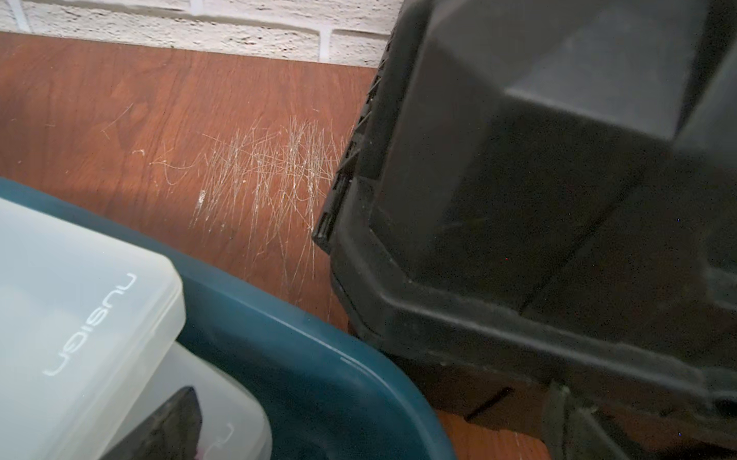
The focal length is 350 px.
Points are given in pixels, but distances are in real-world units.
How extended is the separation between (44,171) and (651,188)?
315 millimetres

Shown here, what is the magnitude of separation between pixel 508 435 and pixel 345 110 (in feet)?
0.87

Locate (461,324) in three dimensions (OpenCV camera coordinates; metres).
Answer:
(0.023, 0.021, 0.086)

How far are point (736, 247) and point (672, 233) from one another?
0.02 metres

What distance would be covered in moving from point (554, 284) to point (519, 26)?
0.05 m

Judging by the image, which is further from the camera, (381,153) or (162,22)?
(162,22)

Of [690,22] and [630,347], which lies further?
[630,347]

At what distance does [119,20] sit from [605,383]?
0.47m

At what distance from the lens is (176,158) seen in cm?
25.6

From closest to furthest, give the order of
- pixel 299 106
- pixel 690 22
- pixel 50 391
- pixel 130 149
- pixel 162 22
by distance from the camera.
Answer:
pixel 690 22, pixel 50 391, pixel 130 149, pixel 299 106, pixel 162 22

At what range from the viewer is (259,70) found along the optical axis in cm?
33.9

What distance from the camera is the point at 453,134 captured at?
2.62 inches

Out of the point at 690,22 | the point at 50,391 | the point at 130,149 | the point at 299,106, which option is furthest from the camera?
the point at 299,106

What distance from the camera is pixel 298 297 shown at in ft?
0.68

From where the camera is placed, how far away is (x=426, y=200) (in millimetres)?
77

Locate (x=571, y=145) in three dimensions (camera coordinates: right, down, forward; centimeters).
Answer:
(3.6, -1.4, 6.0)

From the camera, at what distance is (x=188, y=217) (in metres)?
0.23

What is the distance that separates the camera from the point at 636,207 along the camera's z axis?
0.06m

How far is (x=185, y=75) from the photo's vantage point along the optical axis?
0.32m

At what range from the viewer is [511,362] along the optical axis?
91mm

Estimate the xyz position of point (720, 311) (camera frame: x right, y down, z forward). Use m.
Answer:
(0.078, 0.017, 0.076)

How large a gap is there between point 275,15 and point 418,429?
39.4 cm

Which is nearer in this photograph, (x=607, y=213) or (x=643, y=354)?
(x=607, y=213)
